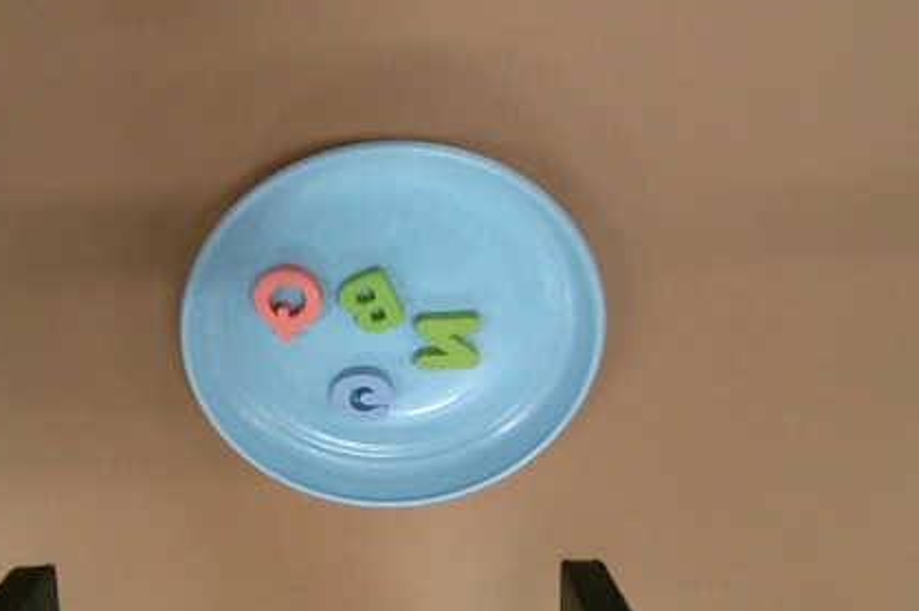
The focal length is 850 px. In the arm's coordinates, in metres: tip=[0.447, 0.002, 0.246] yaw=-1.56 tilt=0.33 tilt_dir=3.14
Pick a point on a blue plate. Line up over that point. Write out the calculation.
Blue plate: at (392, 324)
Where the gripper would land: (336, 169)
Gap right in the picture ≈ 0.025 m
Gap up in the picture ≈ -0.077 m
Picture right, in the arm's axes = (cos(yaw), sin(yaw)) = (cos(-1.56), sin(-1.56)) = (0.011, -1.000)
Picture up, in the arm's axes = (-sin(yaw), cos(yaw)) = (1.000, 0.011)
Move = gap right * picture right + gap up * picture up = 0.025 * (0.011, -1.000) + (-0.077) * (1.000, 0.011) = (-0.077, -0.026) m
Target = tip + move = (0.447, 0.002) + (-0.077, -0.026) = (0.370, -0.024) m
Distance to move = sqrt((-0.077)^2 + (-0.026)^2) = 0.081 m
Lined up before moving (within 0.02 m)? 0.081 >= 0.02, so no
